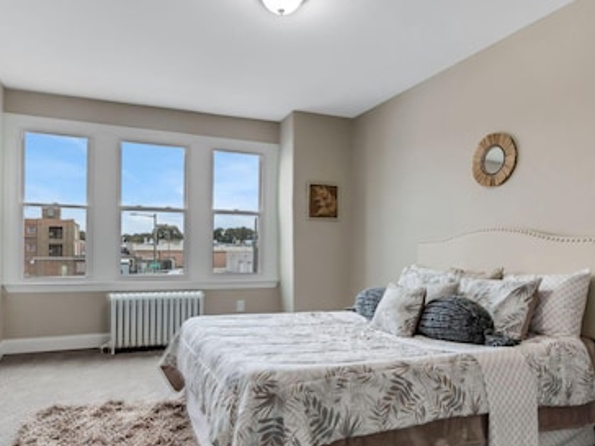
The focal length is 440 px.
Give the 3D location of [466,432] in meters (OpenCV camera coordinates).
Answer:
(0.75, 0.93, 1.91)

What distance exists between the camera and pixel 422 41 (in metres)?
3.41

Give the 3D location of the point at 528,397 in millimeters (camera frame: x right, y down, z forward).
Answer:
(1100, 835, 2067)

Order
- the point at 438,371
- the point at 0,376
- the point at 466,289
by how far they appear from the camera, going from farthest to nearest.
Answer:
the point at 0,376
the point at 466,289
the point at 438,371

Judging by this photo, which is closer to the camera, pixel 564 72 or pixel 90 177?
pixel 564 72

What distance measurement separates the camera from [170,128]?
5029 millimetres

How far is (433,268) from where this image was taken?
147 inches

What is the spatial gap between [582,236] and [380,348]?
4.99 ft

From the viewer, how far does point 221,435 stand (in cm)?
179

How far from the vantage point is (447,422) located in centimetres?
189

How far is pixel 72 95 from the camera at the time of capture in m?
4.65

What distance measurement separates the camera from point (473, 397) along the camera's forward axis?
1941 mm

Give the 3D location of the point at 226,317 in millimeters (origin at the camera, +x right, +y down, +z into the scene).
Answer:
(-495, 669, 3068)

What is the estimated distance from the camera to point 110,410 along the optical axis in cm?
290

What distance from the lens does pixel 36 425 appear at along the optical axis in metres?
2.65

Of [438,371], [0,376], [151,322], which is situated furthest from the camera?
[151,322]

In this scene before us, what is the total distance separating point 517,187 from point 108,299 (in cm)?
399

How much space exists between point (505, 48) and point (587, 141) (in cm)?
100

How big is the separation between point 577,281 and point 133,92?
4.16 meters

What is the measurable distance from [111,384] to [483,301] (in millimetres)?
2860

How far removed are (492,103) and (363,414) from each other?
266cm

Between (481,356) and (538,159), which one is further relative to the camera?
(538,159)

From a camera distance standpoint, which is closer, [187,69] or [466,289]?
[466,289]
